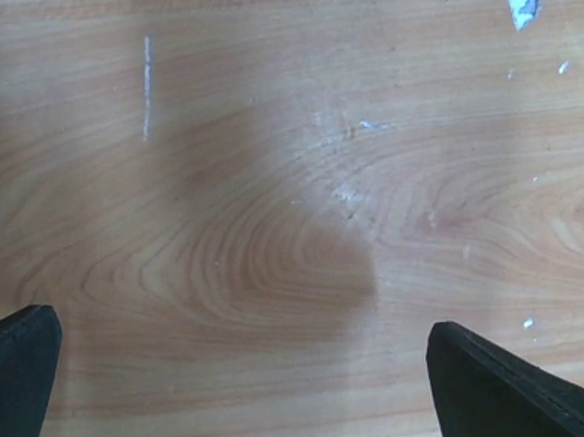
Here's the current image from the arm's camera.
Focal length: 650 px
> From this vantage point, how far off is the spot at [489, 5]?
1: 12 in
2: 6 in
3: 4 in
4: 22 in
2
> Depth of the spot at [263, 0] from the viewer?
1: 6 in
2: 3 in
1
> How far away does the spot at [435, 257] sit from the point where this was shot?
1: 3 in
2: 7 in
3: 5 in
4: 10 in
2
> Roughly how far is the spot at [435, 257] from the spot at [115, 316] in the actual scene?
1: 3 in
2: 6 in
3: 2 in
1
